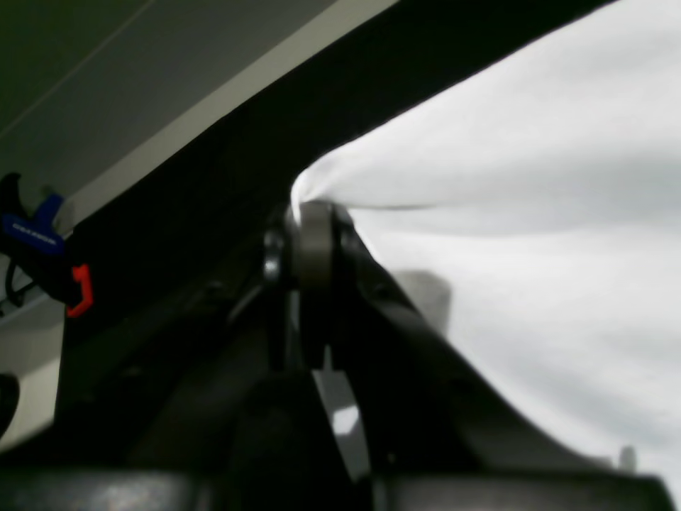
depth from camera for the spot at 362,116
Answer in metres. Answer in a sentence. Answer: Along the camera's viewing axis, the spot at 362,116 is 0.295 m out.
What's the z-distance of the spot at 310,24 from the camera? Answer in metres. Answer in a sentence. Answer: The distance between the lens and the spot at 310,24 is 0.369 m.
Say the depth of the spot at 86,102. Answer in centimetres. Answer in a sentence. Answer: The depth of the spot at 86,102 is 37.3 cm.
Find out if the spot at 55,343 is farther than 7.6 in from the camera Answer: yes
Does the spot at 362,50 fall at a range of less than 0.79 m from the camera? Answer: yes
